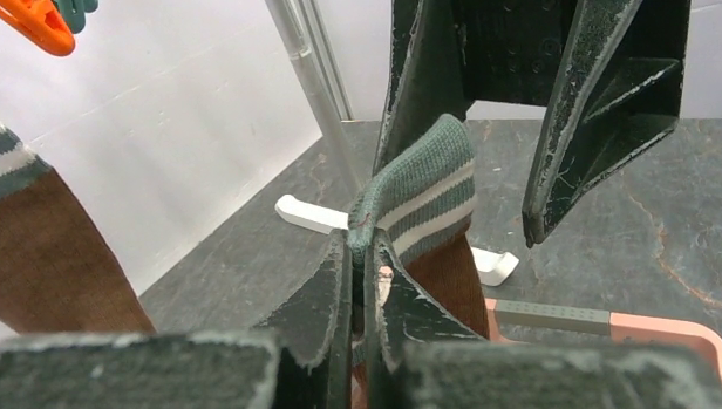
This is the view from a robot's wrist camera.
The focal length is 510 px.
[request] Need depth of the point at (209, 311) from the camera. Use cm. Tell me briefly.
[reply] The distance between the lens and the point at (209, 311) is 62.4 centimeters.
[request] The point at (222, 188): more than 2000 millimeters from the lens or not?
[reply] No
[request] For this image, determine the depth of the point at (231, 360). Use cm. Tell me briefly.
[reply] Looking through the camera, the point at (231, 360) is about 3.3 centimeters away.
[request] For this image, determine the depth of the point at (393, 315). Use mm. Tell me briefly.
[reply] In this image, the depth of the point at (393, 315) is roughly 84 millimeters.
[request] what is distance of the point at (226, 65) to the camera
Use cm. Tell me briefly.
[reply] The point at (226, 65) is at a depth of 81.4 centimeters.
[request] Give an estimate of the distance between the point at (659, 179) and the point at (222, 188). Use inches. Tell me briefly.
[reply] The Euclidean distance from the point at (659, 179) to the point at (222, 188) measures 24.5 inches.
